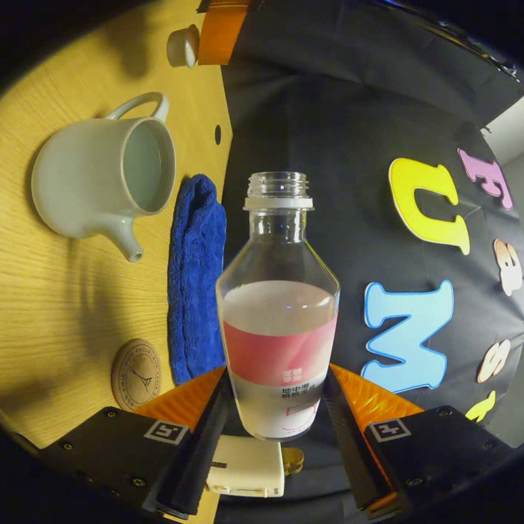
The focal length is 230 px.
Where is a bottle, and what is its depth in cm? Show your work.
Pixel: (276, 284)
Edge pixels: (217, 306), (337, 306)
Apparent size = 337 − 217 = 120 px
True size ≈ 5.0 cm
Distance = focal length × true size ÷ apparent size = 230 × 5.0 ÷ 120 = 9.6 cm
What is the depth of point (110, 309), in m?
0.152
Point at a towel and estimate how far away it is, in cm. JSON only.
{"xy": [198, 228], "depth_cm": 30.3}
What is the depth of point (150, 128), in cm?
9.6
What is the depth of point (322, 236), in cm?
54.8
